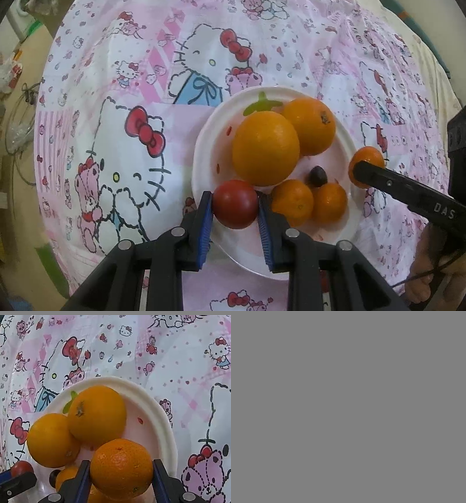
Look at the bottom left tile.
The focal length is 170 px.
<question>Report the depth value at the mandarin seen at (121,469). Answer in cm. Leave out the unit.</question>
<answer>9.7</answer>
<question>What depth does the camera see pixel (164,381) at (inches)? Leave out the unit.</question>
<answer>6.7</answer>
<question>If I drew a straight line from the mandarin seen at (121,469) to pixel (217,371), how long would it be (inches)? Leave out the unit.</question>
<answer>4.7</answer>
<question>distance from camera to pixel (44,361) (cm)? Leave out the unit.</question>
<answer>29.1</answer>
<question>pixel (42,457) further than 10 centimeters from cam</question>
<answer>Yes</answer>
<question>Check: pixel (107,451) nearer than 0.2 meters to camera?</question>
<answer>Yes</answer>
